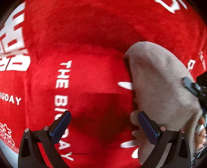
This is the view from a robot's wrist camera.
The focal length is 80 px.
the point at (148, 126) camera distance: 7.8 centimetres
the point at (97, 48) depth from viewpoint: 24.5 centimetres
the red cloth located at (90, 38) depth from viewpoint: 21.3 centimetres
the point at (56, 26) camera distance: 15.7 centimetres
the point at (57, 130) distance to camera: 6.8 centimetres
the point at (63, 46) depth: 22.7 centimetres
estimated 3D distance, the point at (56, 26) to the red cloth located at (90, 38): 12.1 centimetres
